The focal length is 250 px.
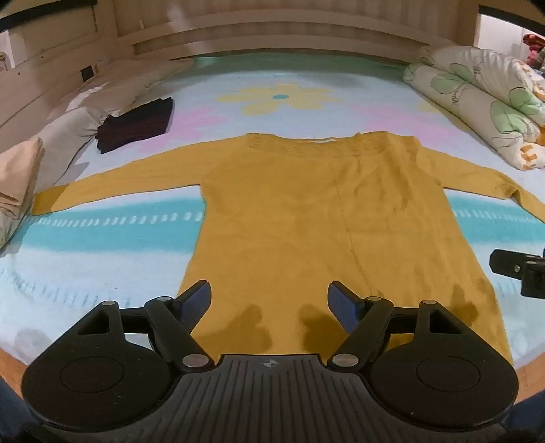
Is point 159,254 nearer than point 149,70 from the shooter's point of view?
Yes

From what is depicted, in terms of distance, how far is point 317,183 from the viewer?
0.354 m

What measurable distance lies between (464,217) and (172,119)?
2.156 feet

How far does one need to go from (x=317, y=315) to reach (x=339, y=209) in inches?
5.82

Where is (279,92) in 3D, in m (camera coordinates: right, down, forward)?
(0.027, -0.382, 0.638)

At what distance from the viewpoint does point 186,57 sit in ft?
3.117

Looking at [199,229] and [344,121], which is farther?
[344,121]

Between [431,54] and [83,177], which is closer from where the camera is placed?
[83,177]

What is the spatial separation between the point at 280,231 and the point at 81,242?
0.979 feet

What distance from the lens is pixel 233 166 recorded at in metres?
0.394

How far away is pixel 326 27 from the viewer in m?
0.831

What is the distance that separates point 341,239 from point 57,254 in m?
0.415

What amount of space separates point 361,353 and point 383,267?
21.3 centimetres

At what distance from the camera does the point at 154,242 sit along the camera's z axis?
296 mm

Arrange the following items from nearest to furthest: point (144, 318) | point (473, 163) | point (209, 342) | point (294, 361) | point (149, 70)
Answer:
point (294, 361)
point (144, 318)
point (209, 342)
point (473, 163)
point (149, 70)

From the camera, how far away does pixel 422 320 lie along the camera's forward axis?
7.3 cm

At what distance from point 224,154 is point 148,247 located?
216 millimetres

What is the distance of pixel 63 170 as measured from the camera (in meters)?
0.436

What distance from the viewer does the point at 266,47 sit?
0.925 metres

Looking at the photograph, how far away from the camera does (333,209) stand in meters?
0.315

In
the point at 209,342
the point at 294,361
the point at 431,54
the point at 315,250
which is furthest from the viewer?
the point at 431,54

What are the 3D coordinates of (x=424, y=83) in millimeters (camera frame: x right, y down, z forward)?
(514, -478, 614)

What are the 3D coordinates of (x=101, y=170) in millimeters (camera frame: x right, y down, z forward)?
(-358, -121, 437)
